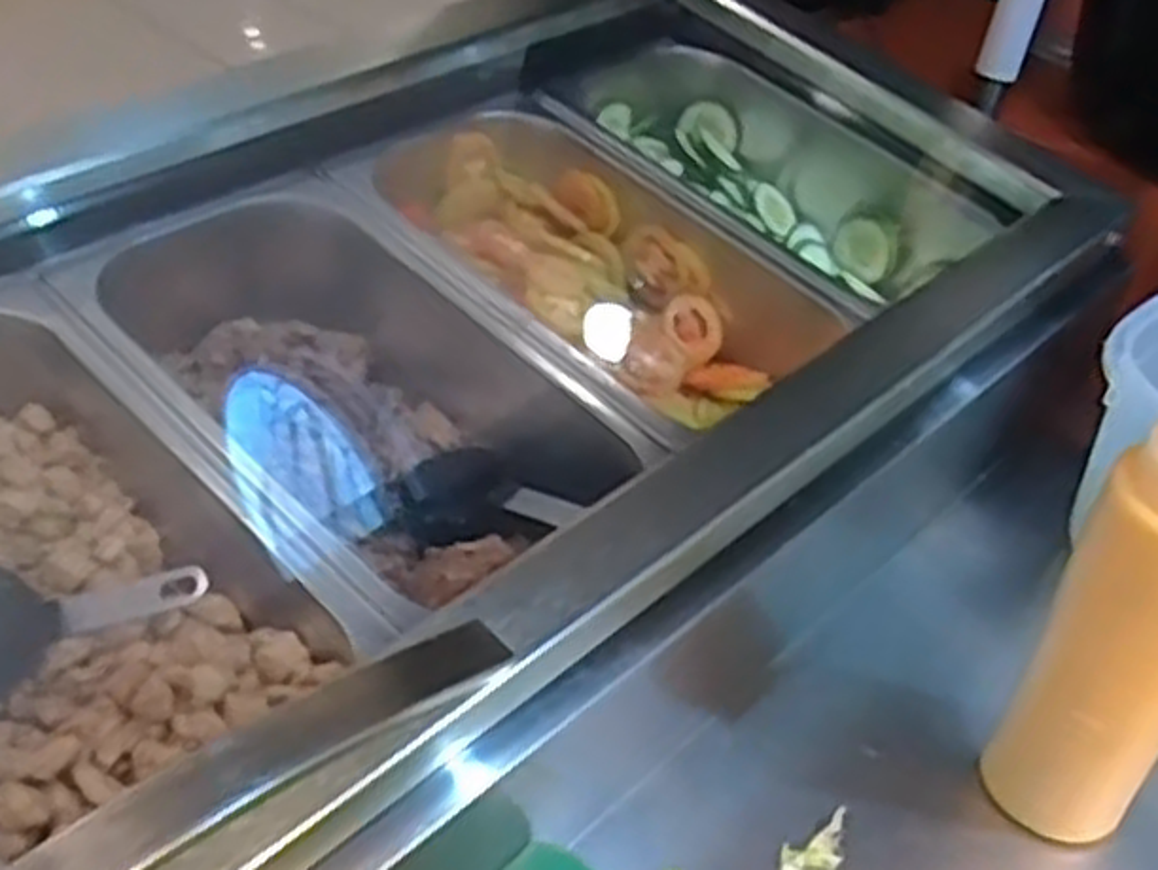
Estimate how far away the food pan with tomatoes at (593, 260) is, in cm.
75.0
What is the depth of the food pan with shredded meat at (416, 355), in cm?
64.6
